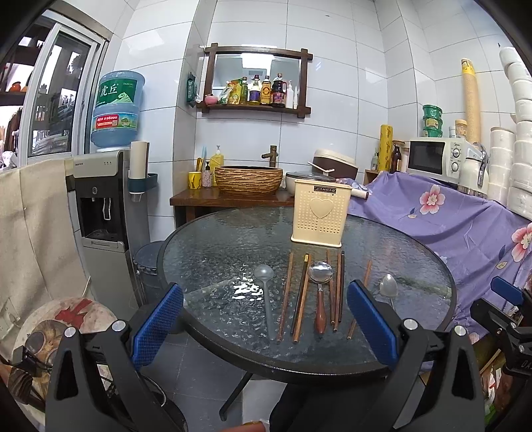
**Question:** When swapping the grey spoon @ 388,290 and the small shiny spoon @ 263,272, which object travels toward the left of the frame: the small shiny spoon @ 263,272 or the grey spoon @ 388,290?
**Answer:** the grey spoon

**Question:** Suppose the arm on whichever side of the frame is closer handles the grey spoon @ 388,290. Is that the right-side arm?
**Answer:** yes

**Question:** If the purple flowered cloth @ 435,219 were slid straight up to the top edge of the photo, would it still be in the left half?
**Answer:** no

